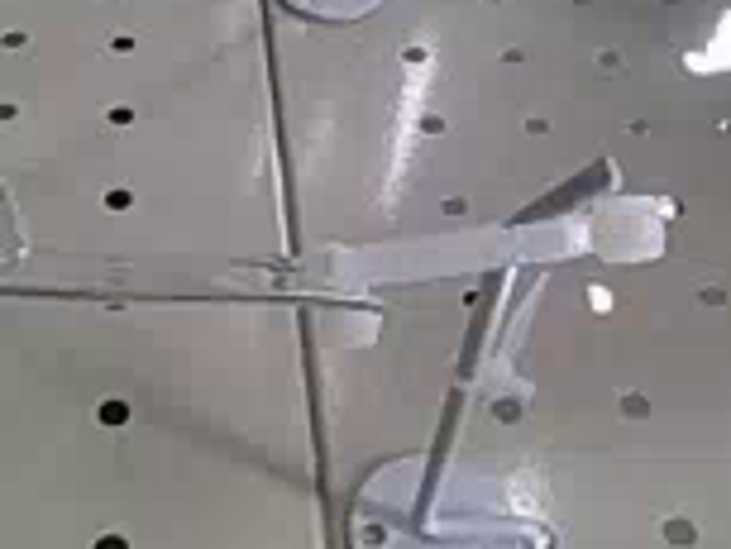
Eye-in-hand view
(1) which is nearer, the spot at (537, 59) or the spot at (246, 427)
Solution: spot at (246, 427)
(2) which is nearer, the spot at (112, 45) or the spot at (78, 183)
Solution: spot at (78, 183)
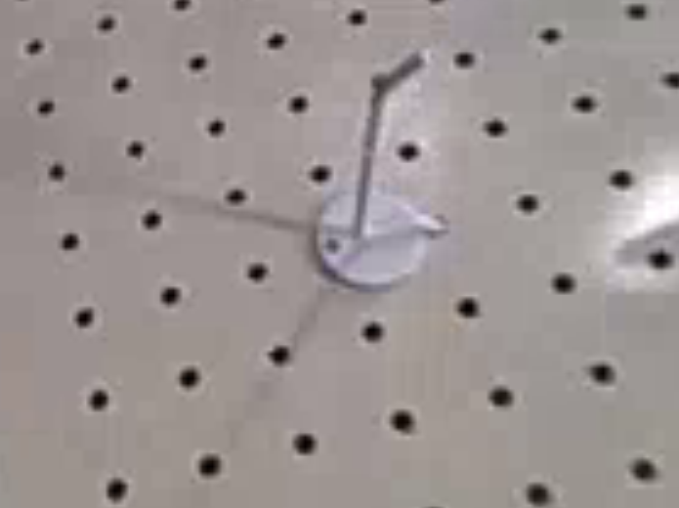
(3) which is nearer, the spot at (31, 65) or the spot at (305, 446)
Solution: spot at (305, 446)
